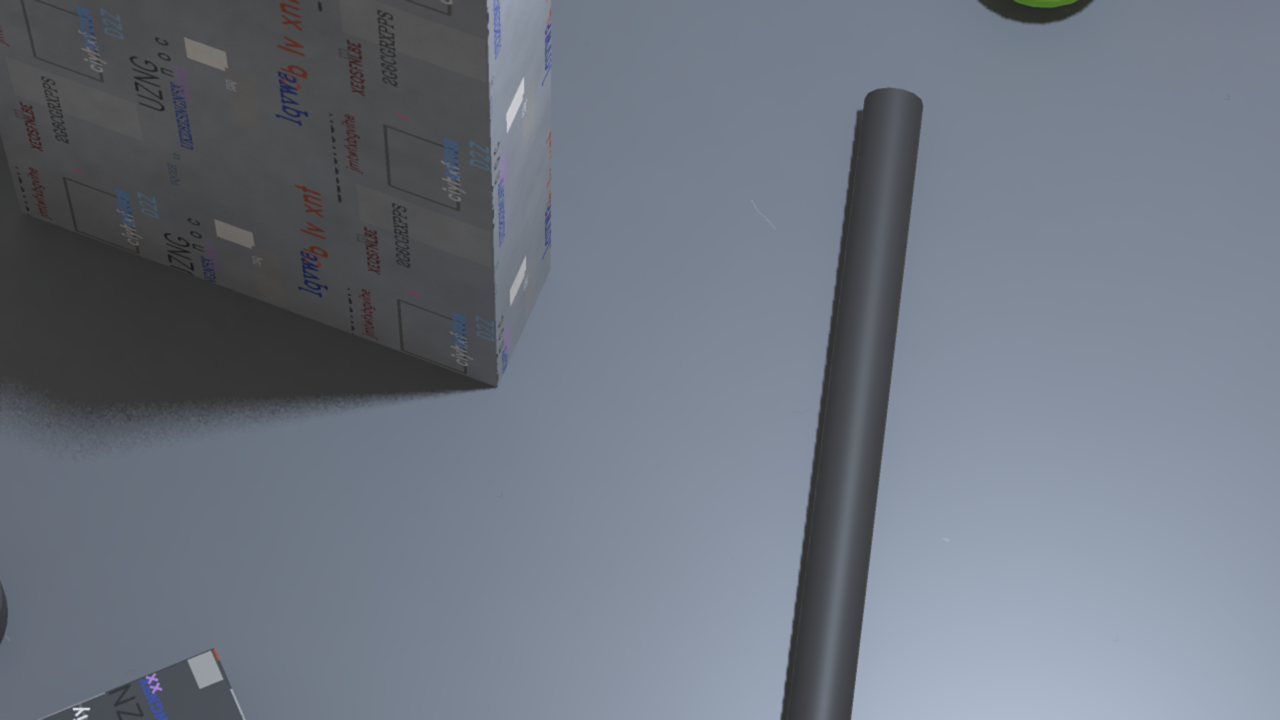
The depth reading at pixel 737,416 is 1.63 m.
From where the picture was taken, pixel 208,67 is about 1.47 m away.
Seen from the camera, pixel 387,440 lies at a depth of 1.62 m.
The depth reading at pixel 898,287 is 1.63 m.
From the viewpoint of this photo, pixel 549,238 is 1.62 m away.
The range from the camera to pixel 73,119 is 1.56 m.
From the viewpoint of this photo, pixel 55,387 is 1.62 m away.
